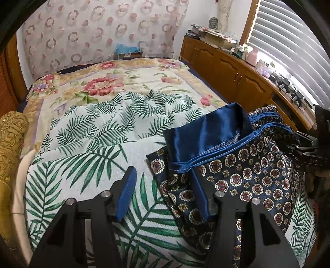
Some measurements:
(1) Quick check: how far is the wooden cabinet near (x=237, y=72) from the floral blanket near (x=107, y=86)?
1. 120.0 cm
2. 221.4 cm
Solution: 1.
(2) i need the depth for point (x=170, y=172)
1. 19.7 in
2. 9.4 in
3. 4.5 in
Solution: 3.
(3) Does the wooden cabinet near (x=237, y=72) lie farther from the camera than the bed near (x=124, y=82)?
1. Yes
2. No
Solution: 1.
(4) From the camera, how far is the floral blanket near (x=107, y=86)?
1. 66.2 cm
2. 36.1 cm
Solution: 1.
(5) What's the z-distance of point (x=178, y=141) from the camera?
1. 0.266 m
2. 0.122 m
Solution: 2.
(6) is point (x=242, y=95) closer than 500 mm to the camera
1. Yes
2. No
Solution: 2.
